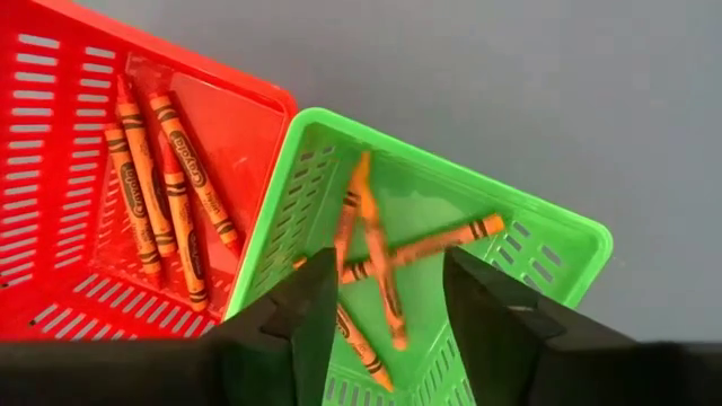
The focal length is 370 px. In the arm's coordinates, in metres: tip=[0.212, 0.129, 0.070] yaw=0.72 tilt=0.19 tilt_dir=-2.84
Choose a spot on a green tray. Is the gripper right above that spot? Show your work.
Green tray: at (441, 226)
Spot straight below the gripper: (407, 198)
Offset right in the picture ~ 0.016 m
Offset up in the picture ~ -0.013 m
Picture right, in the arm's axes = (cos(yaw), sin(yaw)) = (cos(0.72), sin(0.72)) = (0.752, 0.659)
Picture up, in the arm's axes = (-sin(yaw), cos(yaw)) = (-0.659, 0.752)
Move = offset right * picture right + offset up * picture up = 0.016 * (0.752, 0.659) + (-0.013) * (-0.659, 0.752) = (0.021, 0.001) m
Target = tip + move = (0.212, 0.129) + (0.021, 0.001) = (0.233, 0.130) m
Length of the move = sqrt(0.021**2 + 0.001**2) = 0.021 m
Lined up (within 0.02 m)? 0.021 >= 0.02, so no
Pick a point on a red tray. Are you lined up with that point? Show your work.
Red tray: at (102, 192)
Spot straight below the gripper: (407, 198)
Offset right in the picture ~ -0.161 m
Offset up in the picture ~ -0.001 m
Picture right, in the arm's axes = (cos(yaw), sin(yaw)) = (cos(0.72), sin(0.72)) = (0.752, 0.659)
Picture up, in the arm's axes = (-sin(yaw), cos(yaw)) = (-0.659, 0.752)
Move = offset right * picture right + offset up * picture up = -0.161 * (0.752, 0.659) + (-0.001) * (-0.659, 0.752) = (-0.120, -0.107) m
Target = tip + move = (0.212, 0.129) + (-0.120, -0.107) = (0.092, 0.022) m
Length of the move = sqrt((-0.120)**2 + (-0.107)**2) = 0.161 m
Lined up (within 0.02 m)? 0.161 >= 0.02, so no
